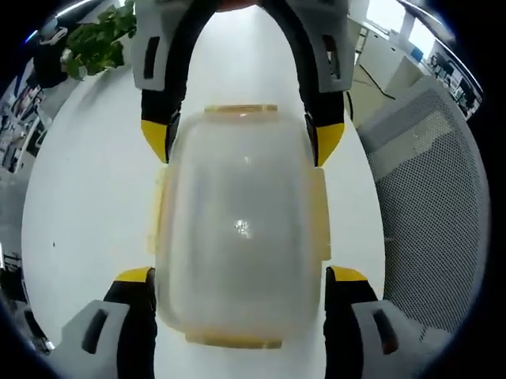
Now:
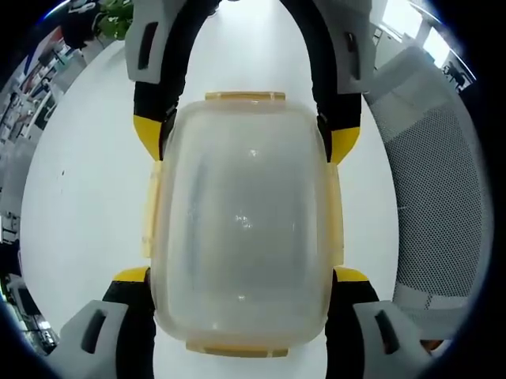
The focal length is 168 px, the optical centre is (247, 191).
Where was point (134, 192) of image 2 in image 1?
hidden
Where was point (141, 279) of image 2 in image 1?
on the gripper
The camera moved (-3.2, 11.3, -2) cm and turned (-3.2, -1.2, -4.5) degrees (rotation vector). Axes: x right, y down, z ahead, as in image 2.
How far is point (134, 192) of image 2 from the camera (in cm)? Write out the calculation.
In image 1: hidden, so can't triangulate
Depth by eye ≈ 17.3 cm
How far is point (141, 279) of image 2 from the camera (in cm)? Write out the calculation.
In image 1: it moves with the camera, so can't triangulate
Depth by eye ≈ 7.1 cm
